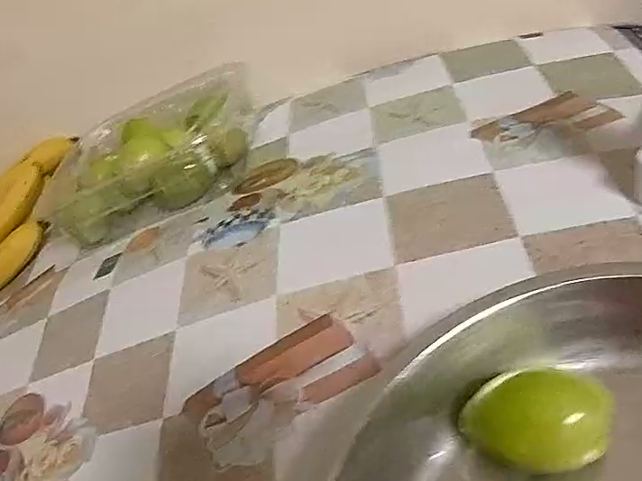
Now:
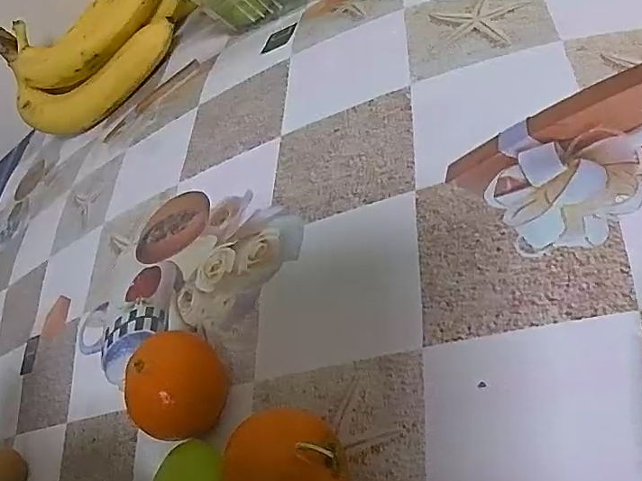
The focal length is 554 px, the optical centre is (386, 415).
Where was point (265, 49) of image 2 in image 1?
[97, 274]
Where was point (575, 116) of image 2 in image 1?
[267, 364]
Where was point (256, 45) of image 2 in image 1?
[93, 268]
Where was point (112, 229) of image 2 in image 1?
out of view
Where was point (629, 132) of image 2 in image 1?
[298, 376]
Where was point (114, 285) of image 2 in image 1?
out of view
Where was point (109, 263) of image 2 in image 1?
out of view
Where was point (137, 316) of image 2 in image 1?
out of view
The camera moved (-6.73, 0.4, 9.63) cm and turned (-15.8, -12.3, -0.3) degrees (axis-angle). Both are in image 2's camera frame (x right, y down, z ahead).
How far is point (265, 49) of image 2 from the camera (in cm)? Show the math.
Same point in image 1: (97, 274)
Lens distortion: too large to triangulate
Depth ~ 26.4 cm
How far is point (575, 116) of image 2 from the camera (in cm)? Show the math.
Same point in image 1: (267, 364)
Lens distortion: too large to triangulate
Depth ~ 16.4 cm
